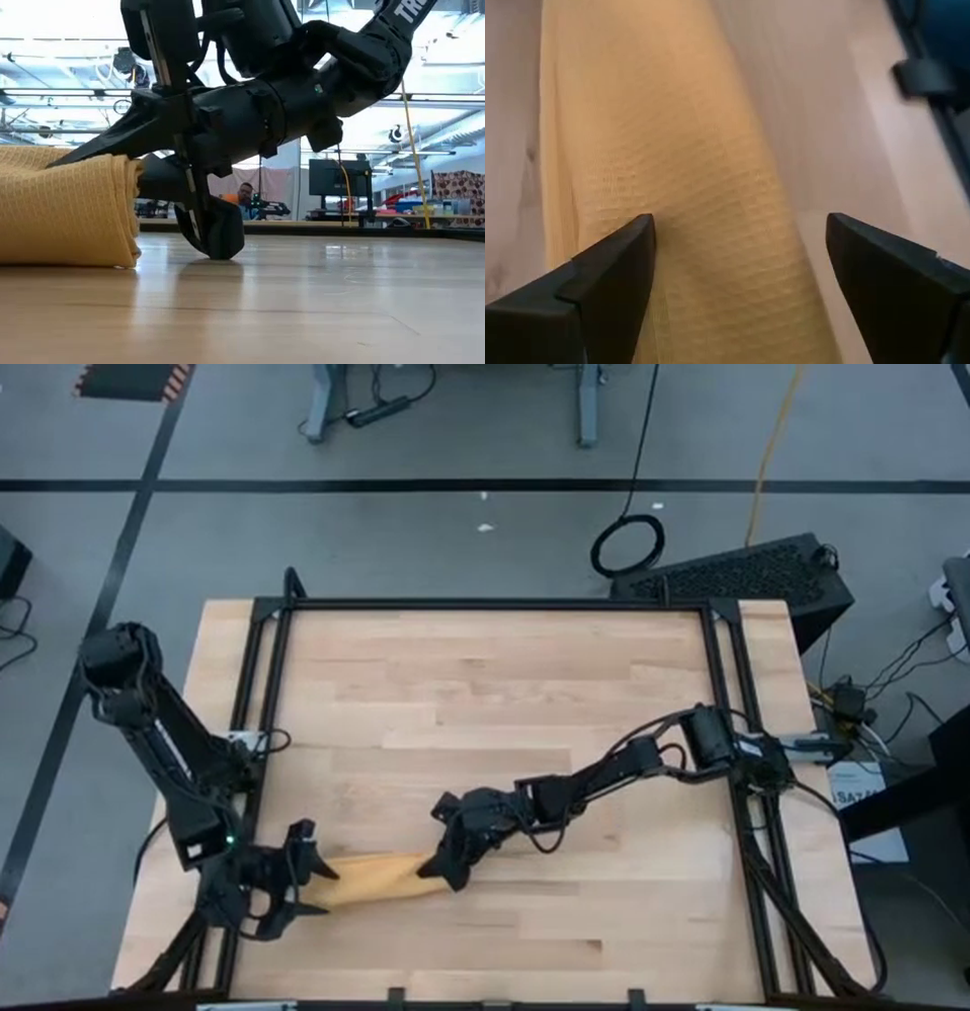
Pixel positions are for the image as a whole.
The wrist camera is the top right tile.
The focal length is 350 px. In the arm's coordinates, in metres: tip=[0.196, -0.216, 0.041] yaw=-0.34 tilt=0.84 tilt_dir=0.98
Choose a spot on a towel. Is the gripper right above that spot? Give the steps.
Towel: at (672, 160)
Where the gripper would land: (731, 241)
Gap right in the image ≈ -0.020 m
Gap up in the image ≈ 0.030 m
Image right, in the arm's axes = (cos(yaw), sin(yaw)) = (cos(-0.34), sin(-0.34)) = (0.943, -0.333)
Image up, in the arm's axes = (-sin(yaw), cos(yaw)) = (0.333, 0.943)
Move = gap right × image right + gap up × image up = -0.020 × (0.943, -0.333) + 0.030 × (0.333, 0.943) = (-0.009, 0.035) m
Goal = tip + move = (0.196, -0.216) + (-0.009, 0.035) = (0.187, -0.181) m
Distance to move = √((-0.009)² + 0.035²) = 0.036 m
Lined up (within 0.02 m)? 0.036 ≥ 0.02, so no
